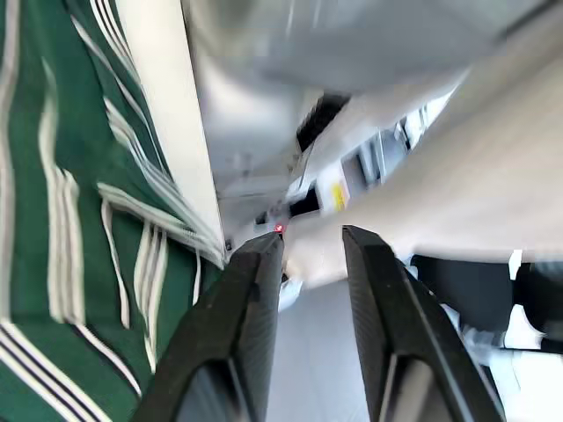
From the camera's viewpoint, is pixel x=255, y=249 closer in than pixel x=489, y=395?
No.
What is the direct line distance between pixel x=390, y=256 and pixel x=242, y=316, in inches? Digits only.
1.6
Please tell me the depth of pixel x=242, y=316 as seen from the camera. (in inches) Digits only.
2.3
Depth to pixel x=385, y=293, please. (in inches) Digits only.
2.5
Find the real distance, not the image one, between pixel x=255, y=249 and pixel x=385, y=293. (in inches) Digits only.
1.4
Quick one: depth of pixel x=390, y=256, in inches? Digits only.
2.9
